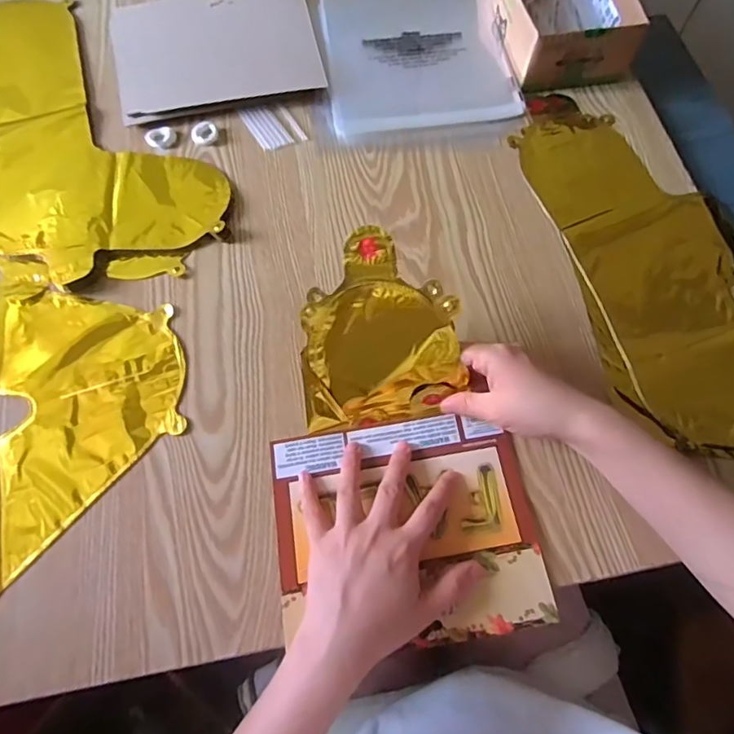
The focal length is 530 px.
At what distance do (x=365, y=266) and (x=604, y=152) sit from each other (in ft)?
1.103

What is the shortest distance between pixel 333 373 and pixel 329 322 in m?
0.044

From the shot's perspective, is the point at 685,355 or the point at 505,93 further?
the point at 505,93

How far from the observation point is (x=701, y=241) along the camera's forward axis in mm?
516

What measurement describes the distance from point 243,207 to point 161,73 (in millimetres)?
205

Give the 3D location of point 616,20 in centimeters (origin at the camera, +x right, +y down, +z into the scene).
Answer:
(27.8, -38.6, 55.8)

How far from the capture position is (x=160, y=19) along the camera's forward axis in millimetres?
606

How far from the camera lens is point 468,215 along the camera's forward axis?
20.55 inches

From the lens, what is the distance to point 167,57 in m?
0.584

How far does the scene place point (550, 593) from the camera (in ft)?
1.292

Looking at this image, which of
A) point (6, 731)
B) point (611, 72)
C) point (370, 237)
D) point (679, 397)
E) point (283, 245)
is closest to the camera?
point (370, 237)

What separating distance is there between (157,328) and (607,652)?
529 mm

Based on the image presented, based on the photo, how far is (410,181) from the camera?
21.10 inches

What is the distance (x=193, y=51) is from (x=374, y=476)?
20.36 inches

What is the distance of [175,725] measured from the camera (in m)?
1.039

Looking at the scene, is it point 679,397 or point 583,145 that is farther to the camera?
point 583,145

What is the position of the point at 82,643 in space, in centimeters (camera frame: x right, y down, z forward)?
(-19.9, 19.3, 39.1)

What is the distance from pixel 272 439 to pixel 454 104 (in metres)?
0.416

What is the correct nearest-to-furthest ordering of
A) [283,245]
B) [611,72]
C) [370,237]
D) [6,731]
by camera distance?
[370,237] → [283,245] → [611,72] → [6,731]

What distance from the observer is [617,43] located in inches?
21.01

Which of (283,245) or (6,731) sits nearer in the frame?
(283,245)

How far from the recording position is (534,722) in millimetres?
430

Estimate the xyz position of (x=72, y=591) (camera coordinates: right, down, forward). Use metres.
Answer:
(-0.213, 0.161, 0.401)
